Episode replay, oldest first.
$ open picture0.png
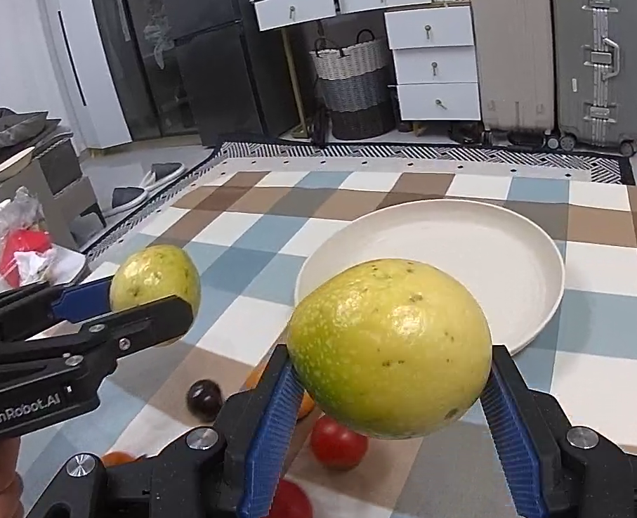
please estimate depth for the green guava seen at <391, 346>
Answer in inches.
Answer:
3.5
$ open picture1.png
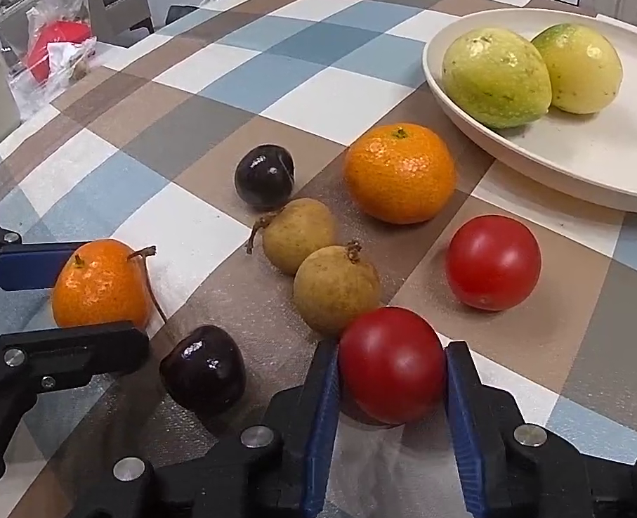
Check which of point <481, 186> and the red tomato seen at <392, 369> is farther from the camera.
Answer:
point <481, 186>
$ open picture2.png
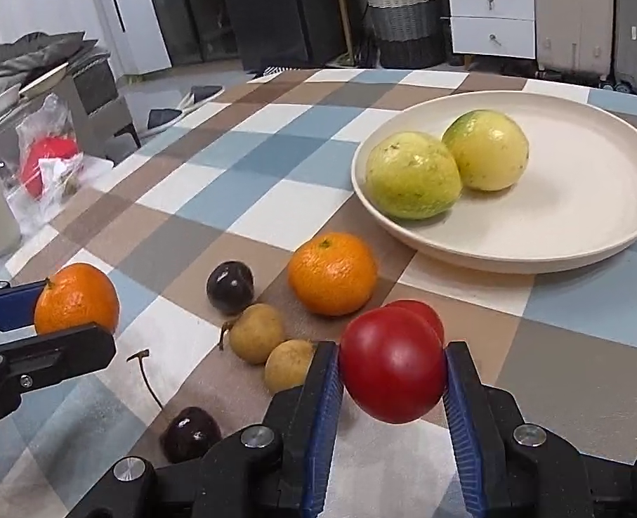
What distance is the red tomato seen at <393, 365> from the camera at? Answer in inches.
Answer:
4.1
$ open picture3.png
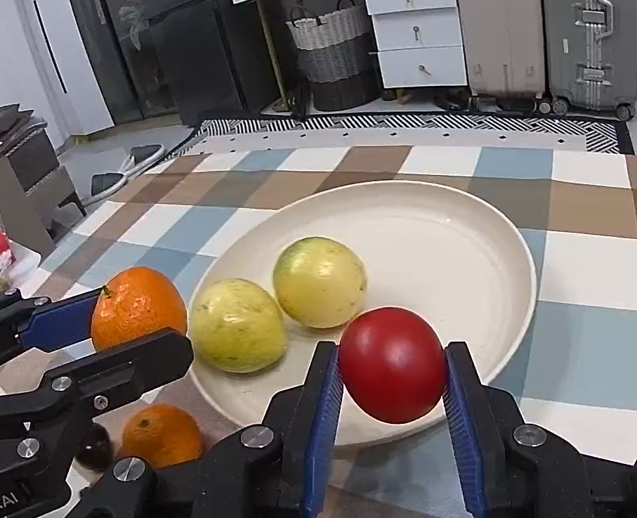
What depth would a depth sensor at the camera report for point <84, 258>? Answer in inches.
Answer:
16.2
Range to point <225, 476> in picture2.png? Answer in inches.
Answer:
2.8
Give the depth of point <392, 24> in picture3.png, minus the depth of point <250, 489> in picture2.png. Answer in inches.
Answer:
53.6
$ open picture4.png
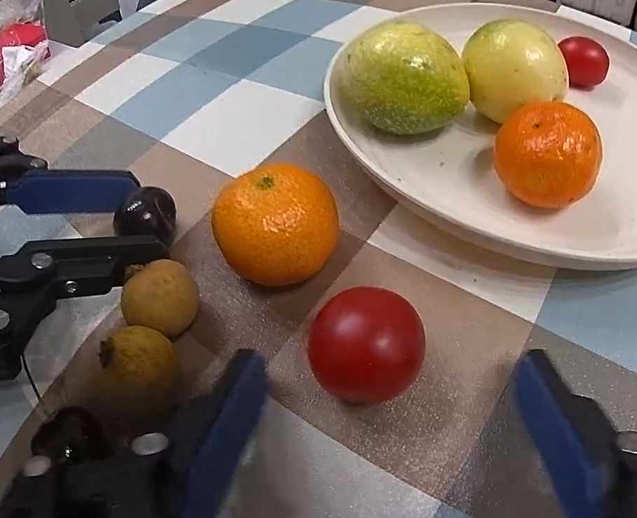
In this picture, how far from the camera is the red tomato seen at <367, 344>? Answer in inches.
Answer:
4.0
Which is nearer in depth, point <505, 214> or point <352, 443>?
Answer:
point <352, 443>
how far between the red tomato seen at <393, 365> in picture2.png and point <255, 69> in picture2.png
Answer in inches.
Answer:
94.5
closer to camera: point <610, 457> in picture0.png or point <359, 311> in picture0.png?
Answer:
point <610, 457> in picture0.png
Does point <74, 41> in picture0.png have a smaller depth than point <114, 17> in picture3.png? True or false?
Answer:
false
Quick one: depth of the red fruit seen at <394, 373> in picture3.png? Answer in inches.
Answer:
4.1
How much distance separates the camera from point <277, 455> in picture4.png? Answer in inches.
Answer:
4.5
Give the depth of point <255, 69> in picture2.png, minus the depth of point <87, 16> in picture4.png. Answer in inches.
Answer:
35.7
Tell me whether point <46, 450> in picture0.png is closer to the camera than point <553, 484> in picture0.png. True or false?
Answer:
false
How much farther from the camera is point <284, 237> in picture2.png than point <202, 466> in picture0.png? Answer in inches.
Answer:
7.8
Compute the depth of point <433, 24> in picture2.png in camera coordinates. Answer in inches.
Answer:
62.8
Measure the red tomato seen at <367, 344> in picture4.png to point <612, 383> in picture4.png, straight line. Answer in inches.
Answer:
3.2
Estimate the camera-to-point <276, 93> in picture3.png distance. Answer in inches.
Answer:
81.6
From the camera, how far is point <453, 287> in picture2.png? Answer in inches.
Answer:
8.0
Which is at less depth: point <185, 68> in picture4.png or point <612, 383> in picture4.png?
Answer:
point <612, 383> in picture4.png
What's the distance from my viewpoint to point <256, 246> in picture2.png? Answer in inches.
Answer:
10.5
